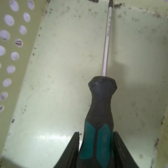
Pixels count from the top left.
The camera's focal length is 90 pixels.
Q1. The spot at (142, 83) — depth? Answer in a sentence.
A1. Its depth is about 111 millimeters.

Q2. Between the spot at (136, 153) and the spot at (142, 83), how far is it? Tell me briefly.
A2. 82 millimeters or so.

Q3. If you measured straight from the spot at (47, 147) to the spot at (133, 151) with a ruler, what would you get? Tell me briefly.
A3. Close to 109 millimeters.

